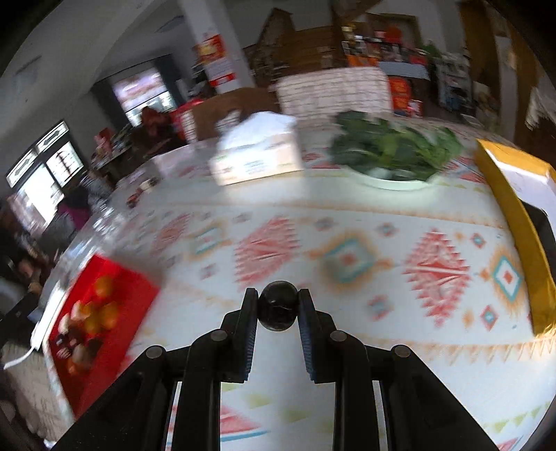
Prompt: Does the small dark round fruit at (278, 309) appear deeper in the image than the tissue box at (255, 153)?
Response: no

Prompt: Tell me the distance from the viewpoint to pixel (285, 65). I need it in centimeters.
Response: 269.7

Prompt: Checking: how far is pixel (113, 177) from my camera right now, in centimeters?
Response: 319.9

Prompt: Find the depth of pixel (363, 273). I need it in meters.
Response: 0.181

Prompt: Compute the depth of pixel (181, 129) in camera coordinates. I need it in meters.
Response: 2.426

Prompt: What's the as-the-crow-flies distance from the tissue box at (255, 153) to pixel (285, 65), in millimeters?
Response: 3683

